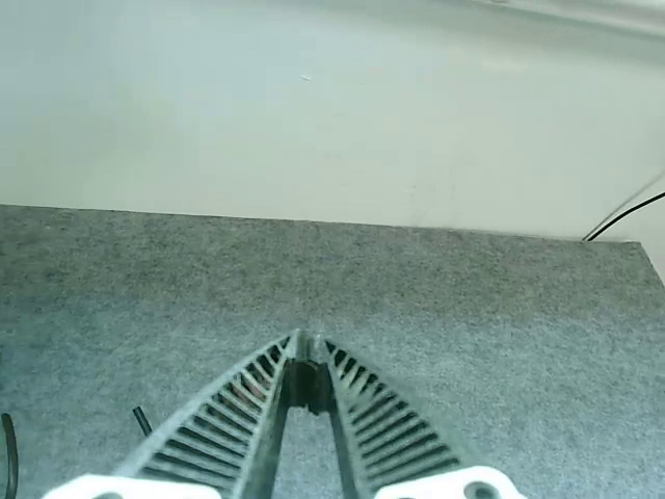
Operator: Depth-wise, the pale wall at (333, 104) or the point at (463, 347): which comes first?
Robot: Out of the pale wall at (333, 104) and the point at (463, 347), closest to the camera is the pale wall at (333, 104).
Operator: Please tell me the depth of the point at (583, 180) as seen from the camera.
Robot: The point at (583, 180) lies at roughly 41.7 centimetres from the camera.
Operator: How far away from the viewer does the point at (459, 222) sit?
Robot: The z-distance from the camera to the point at (459, 222) is 45.3 centimetres.
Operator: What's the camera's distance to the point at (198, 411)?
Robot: Relative to the camera, the point at (198, 411) sits at a depth of 9.5 centimetres.
